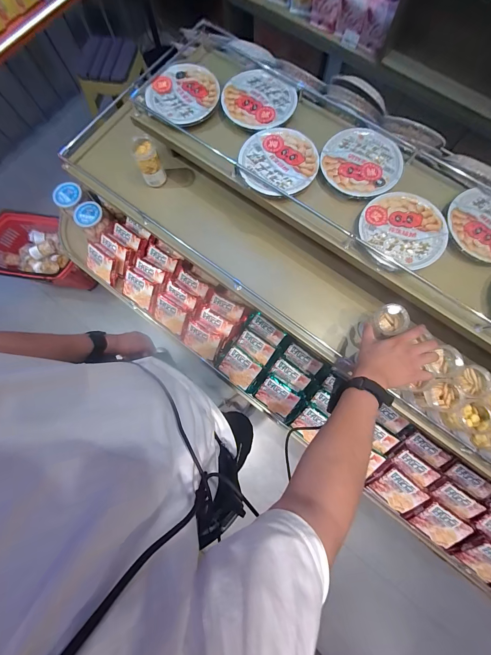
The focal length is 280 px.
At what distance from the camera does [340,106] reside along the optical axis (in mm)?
699

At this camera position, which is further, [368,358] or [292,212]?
[292,212]

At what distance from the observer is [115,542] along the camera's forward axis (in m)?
0.208

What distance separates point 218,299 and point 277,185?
1.412 feet

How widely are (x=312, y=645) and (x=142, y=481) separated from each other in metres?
0.192

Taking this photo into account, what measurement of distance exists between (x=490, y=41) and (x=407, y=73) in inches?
12.88

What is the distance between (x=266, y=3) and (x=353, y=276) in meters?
1.872

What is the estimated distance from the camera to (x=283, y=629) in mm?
199

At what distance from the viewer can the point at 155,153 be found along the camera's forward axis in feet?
2.363

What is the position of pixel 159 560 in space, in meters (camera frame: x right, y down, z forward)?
(-0.070, 0.189, 0.228)

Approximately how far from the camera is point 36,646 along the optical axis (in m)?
0.137

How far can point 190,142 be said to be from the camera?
2.261 feet

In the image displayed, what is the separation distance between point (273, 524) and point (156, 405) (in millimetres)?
210

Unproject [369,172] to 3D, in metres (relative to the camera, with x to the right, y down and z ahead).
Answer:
(0.281, -0.351, 0.637)

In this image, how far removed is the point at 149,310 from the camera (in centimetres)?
102.5

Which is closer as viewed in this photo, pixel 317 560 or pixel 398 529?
pixel 317 560

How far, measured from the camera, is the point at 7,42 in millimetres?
1594

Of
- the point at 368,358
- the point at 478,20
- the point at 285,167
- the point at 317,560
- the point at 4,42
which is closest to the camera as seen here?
the point at 317,560

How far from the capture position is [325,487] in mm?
337

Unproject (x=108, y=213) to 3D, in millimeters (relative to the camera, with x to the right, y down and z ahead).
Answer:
(-509, -424, 1045)

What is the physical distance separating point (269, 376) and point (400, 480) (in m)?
0.479

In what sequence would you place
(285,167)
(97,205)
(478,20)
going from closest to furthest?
(285,167), (97,205), (478,20)

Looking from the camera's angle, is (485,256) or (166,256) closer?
(485,256)
